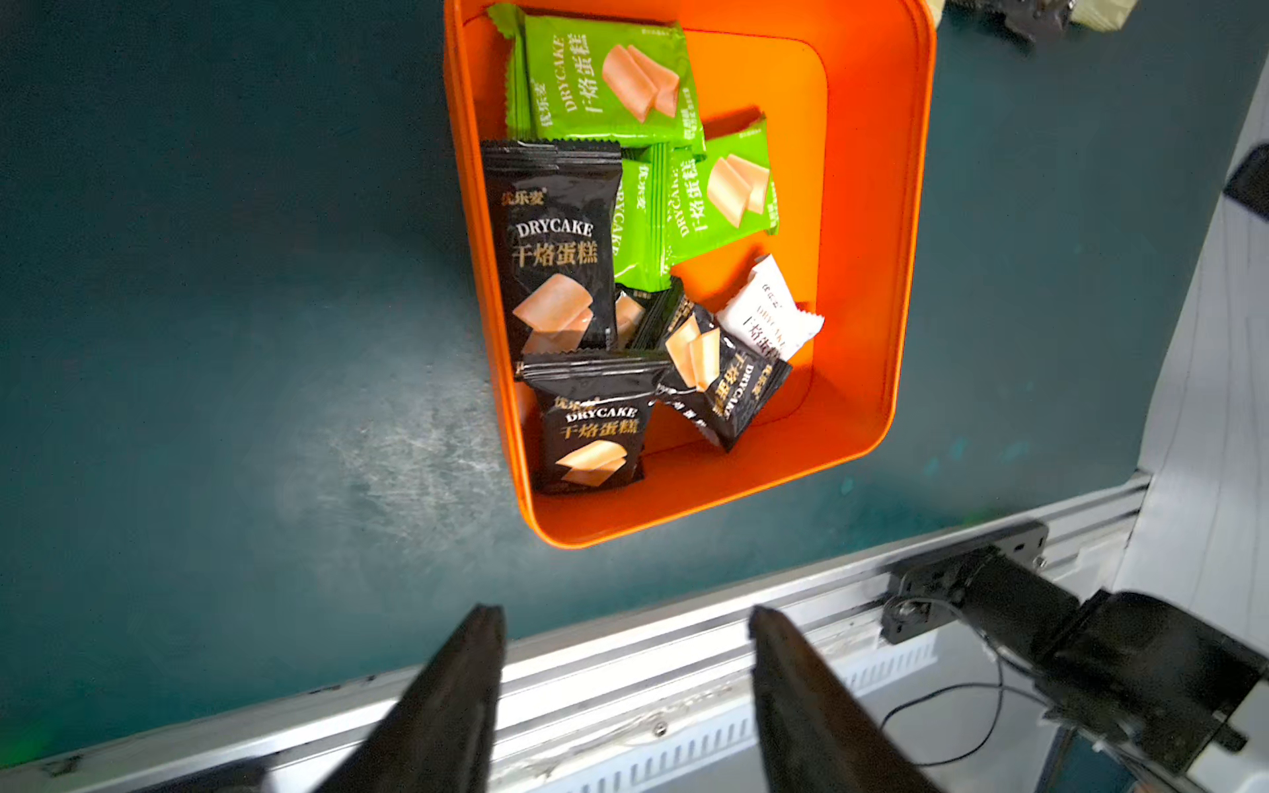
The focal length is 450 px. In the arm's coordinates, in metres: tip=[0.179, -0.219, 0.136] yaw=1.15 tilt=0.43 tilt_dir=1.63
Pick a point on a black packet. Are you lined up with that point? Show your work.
Black packet: pixel (597, 389)
Spot straight below the gripper: (539, 457)
Gap right in the picture ≈ 0.022 m
Gap up in the picture ≈ 0.026 m
Picture right, in the arm's axes = (cos(yaw), sin(yaw)) = (cos(1.15), sin(1.15)) = (0.408, 0.913)
Picture up, in the arm's axes = (-sin(yaw), cos(yaw)) = (-0.913, 0.408)
Move = gap right × picture right + gap up × picture up = 0.022 × (0.408, 0.913) + 0.026 × (-0.913, 0.408) = (-0.015, 0.031) m
Goal = tip + move = (0.179, -0.219) + (-0.015, 0.031) = (0.164, -0.188) m
Length of the move = √((-0.015)² + 0.031²) = 0.034 m
Lined up (within 0.02 m)? 0.034 ≥ 0.02, so no
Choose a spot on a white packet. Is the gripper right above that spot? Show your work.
White packet: pixel (760, 318)
Spot straight below the gripper: (539, 457)
Gap right in the picture ≈ 0.115 m
Gap up in the picture ≈ 0.045 m
Picture right, in the arm's axes = (cos(yaw), sin(yaw)) = (cos(1.15), sin(1.15)) = (0.408, 0.913)
Picture up, in the arm's axes = (-sin(yaw), cos(yaw)) = (-0.913, 0.408)
Move = gap right × picture right + gap up × picture up = 0.115 × (0.408, 0.913) + 0.045 × (-0.913, 0.408) = (0.006, 0.123) m
Goal = tip + move = (0.179, -0.219) + (0.006, 0.123) = (0.185, -0.096) m
Length of the move = √(0.006² + 0.123²) = 0.123 m
Lined up (within 0.02 m)? 0.123 ≥ 0.02, so no
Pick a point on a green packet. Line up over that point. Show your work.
Green packet: pixel (601, 80)
Spot straight below the gripper: (539, 457)
Gap right in the picture ≈ 0.032 m
Gap up in the picture ≈ 0.131 m
Picture right, in the arm's axes = (cos(yaw), sin(yaw)) = (cos(1.15), sin(1.15)) = (0.408, 0.913)
Picture up, in the arm's axes = (-sin(yaw), cos(yaw)) = (-0.913, 0.408)
Move = gap right × picture right + gap up × picture up = 0.032 × (0.408, 0.913) + 0.131 × (-0.913, 0.408) = (-0.107, 0.083) m
Goal = tip + move = (0.179, -0.219) + (-0.107, 0.083) = (0.072, -0.136) m
Length of the move = √((-0.107)² + 0.083²) = 0.135 m
Lined up to begin with (within 0.02 m)? 0.135 ≥ 0.02, so no
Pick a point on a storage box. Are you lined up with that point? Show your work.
Storage box: pixel (830, 64)
Spot straight below the gripper: (539, 457)
Gap right in the picture ≈ 0.153 m
Gap up in the picture ≈ 0.155 m
Picture right, in the arm's axes = (cos(yaw), sin(yaw)) = (cos(1.15), sin(1.15)) = (0.408, 0.913)
Picture up, in the arm's axes = (-sin(yaw), cos(yaw)) = (-0.913, 0.408)
Move = gap right × picture right + gap up × picture up = 0.153 × (0.408, 0.913) + 0.155 × (-0.913, 0.408) = (-0.079, 0.203) m
Goal = tip + move = (0.179, -0.219) + (-0.079, 0.203) = (0.100, -0.016) m
Length of the move = √((-0.079)² + 0.203²) = 0.218 m
Lined up (within 0.02 m)? 0.218 ≥ 0.02, so no
